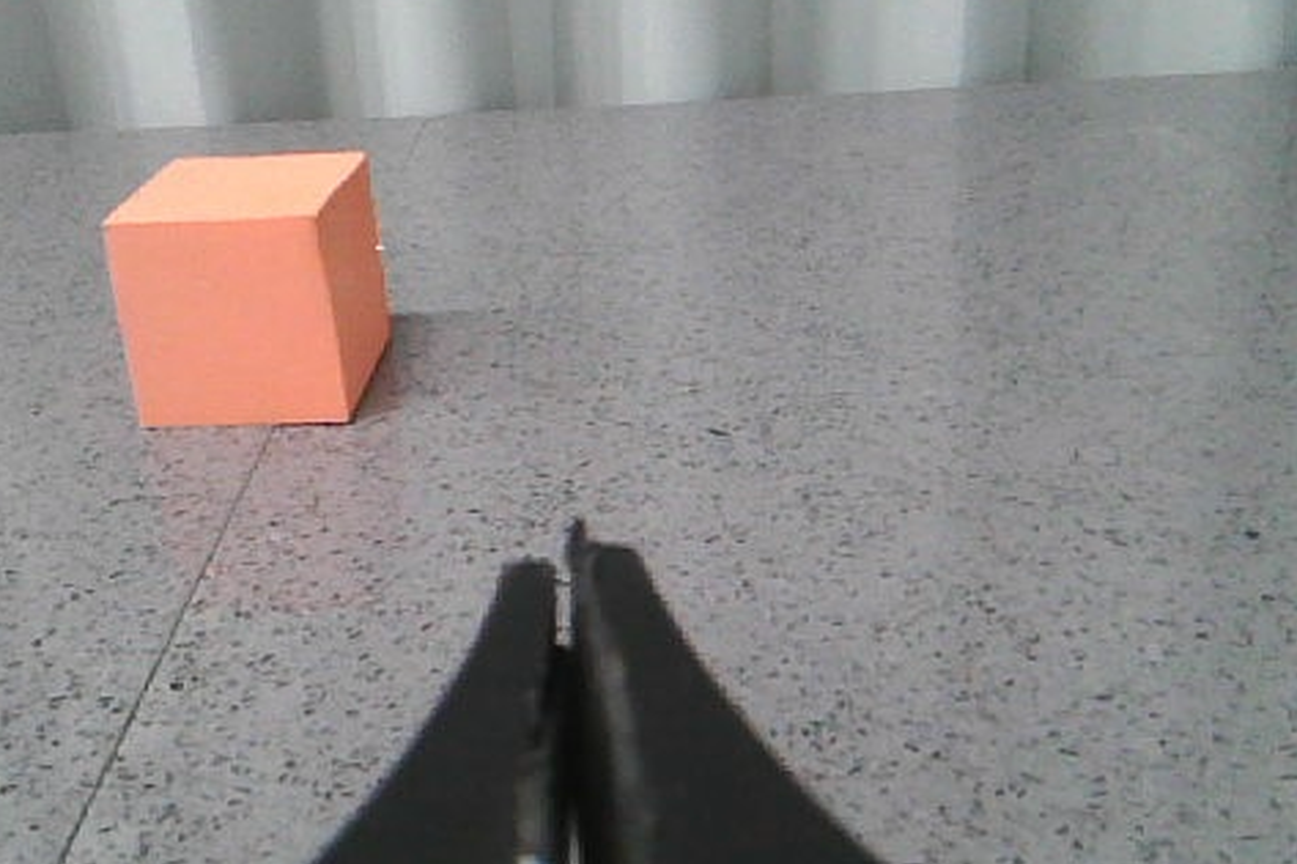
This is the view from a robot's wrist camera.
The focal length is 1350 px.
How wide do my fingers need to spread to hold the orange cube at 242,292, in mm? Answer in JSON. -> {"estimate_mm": 81}
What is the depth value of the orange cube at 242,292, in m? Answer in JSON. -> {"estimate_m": 0.369}
